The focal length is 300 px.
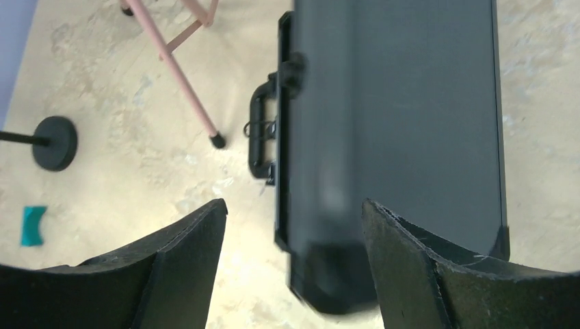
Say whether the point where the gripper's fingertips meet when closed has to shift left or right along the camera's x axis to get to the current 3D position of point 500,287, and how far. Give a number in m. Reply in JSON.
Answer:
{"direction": "right", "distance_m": 0.036}

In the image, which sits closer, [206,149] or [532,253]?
[532,253]

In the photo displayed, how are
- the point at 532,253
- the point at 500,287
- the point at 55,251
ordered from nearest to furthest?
1. the point at 500,287
2. the point at 532,253
3. the point at 55,251

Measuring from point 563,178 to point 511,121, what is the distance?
0.084 metres

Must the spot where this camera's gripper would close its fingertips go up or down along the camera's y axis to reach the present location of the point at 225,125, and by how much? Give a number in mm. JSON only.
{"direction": "up", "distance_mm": 94}

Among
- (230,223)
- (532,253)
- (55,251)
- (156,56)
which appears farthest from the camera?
(55,251)

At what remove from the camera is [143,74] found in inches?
21.00

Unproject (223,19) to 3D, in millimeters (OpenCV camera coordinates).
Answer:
(-120, -248, 492)

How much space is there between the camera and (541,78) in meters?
0.349

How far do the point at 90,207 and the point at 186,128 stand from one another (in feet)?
0.817

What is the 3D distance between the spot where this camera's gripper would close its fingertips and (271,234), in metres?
0.300

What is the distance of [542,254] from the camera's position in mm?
336

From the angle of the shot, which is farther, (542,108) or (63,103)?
(63,103)

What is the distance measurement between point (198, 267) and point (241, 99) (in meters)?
0.394

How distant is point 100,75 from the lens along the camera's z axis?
566 mm

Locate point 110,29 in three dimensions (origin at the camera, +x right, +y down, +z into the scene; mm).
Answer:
(-357, -267, 567)

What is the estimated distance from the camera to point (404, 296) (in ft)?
0.303

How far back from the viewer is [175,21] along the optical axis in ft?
1.709

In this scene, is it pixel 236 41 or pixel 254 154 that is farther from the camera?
pixel 236 41

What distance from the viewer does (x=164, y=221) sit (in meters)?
0.496

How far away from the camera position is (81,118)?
573 mm

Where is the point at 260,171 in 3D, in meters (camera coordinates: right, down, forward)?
(-0.049, 0.004, 0.425)

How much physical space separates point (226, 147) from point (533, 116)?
0.411m

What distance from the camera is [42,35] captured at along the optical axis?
62.4 centimetres

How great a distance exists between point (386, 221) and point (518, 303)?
0.205 feet

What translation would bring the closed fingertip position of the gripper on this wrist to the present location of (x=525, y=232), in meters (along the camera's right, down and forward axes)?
(0.270, 0.048, 0.194)

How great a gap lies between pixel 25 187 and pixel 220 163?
0.462 meters
